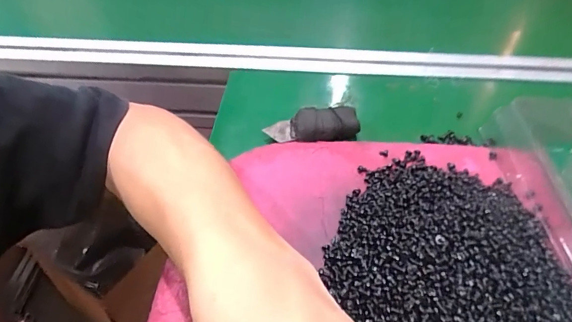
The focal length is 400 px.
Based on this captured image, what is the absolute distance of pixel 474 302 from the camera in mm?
193

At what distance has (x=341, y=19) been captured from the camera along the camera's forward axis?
67.3cm

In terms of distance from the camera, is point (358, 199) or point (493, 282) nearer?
point (493, 282)

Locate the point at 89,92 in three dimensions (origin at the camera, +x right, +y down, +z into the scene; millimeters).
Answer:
(-143, -50, 289)

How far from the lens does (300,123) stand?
0.30 meters

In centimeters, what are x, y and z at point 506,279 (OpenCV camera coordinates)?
(11.1, 5.9, 19.9)

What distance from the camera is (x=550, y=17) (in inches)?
32.09

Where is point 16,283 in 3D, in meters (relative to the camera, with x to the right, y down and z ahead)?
(-0.641, 0.292, 0.940)

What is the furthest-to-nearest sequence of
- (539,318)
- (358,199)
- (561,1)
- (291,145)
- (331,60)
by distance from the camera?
(561,1) > (331,60) > (291,145) > (358,199) > (539,318)

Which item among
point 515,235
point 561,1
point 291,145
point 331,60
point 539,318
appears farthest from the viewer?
point 561,1

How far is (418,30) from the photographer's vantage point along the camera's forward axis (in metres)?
0.76

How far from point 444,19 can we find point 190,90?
56.8 cm

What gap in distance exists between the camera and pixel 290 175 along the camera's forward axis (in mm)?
276

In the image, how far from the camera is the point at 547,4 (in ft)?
2.58

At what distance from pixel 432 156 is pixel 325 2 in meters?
0.39

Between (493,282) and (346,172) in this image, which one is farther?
(346,172)

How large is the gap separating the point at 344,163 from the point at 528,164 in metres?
0.12

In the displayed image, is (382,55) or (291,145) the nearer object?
(291,145)

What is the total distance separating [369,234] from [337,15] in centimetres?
50.9

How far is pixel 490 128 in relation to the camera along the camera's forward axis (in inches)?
11.99

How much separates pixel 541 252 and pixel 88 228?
100.2 cm

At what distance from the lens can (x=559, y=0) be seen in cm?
78.2
